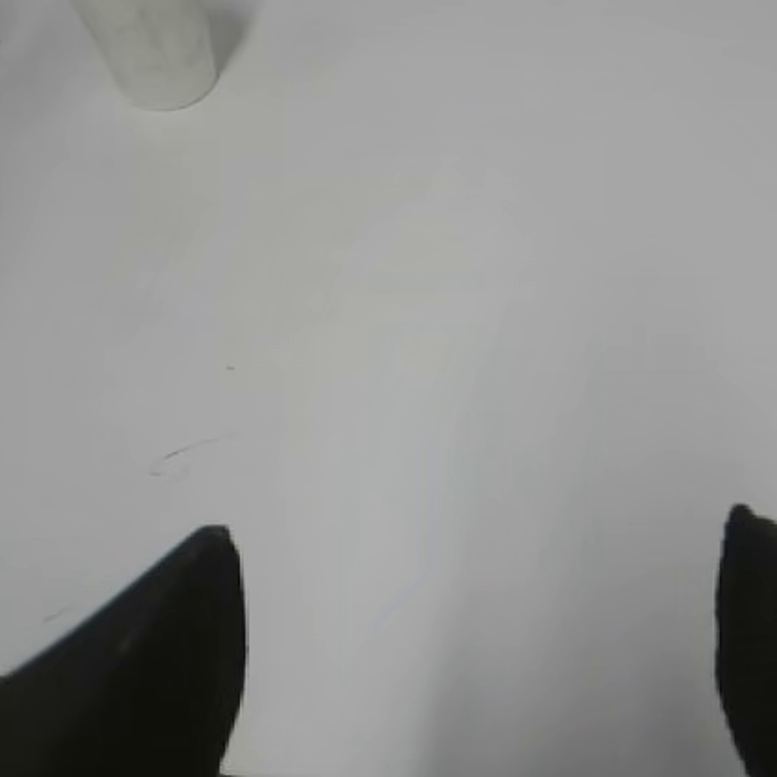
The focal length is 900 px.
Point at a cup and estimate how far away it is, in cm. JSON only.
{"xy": [146, 24], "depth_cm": 44.1}
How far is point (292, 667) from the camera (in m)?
0.33
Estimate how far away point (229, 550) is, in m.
0.11
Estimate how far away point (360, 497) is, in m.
0.37
